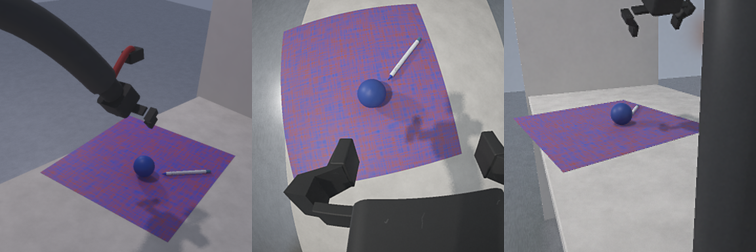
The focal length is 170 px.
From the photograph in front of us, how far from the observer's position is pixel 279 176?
0.934m

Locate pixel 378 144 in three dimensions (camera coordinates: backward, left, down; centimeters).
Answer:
(-33.8, 0.0, 3.8)

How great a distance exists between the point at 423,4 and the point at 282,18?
127.6cm

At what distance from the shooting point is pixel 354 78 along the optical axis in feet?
1.149

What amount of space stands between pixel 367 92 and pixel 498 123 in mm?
323

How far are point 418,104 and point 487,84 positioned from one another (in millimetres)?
194

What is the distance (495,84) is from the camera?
34.3cm

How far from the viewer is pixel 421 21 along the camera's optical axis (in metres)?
0.360

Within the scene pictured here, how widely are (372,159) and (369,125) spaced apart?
7.1cm

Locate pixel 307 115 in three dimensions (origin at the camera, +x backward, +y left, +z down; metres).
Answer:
(-0.346, 0.157, -0.023)

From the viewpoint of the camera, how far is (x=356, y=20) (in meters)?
0.364

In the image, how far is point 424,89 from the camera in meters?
0.345

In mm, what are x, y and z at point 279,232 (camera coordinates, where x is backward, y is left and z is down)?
(-901, 748, 769)

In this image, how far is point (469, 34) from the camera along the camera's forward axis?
0.356 meters

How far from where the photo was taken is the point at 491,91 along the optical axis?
0.342 metres

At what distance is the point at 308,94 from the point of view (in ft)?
1.149
